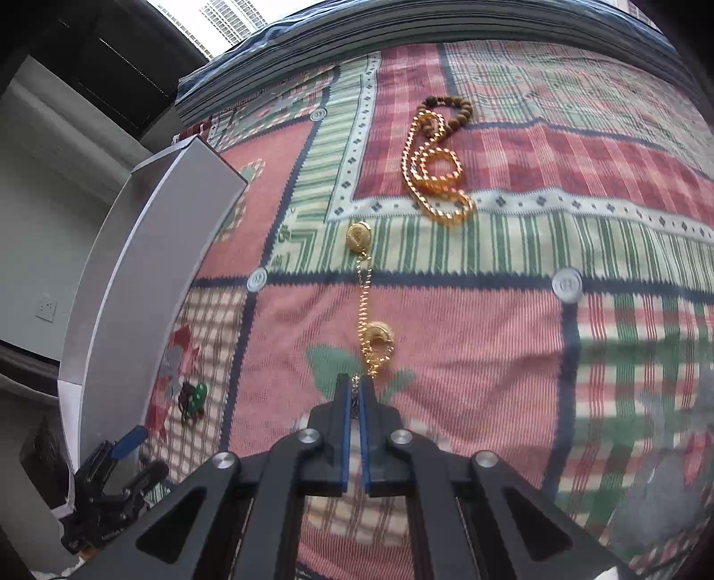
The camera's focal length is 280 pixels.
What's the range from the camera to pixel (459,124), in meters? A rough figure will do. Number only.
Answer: 0.20
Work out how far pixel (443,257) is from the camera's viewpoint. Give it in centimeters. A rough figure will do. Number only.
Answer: 18
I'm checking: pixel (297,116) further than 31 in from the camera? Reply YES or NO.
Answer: NO
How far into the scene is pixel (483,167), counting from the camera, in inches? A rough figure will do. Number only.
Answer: 7
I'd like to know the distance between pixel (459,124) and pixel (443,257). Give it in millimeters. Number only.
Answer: 146
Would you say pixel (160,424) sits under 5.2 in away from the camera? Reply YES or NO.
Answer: NO
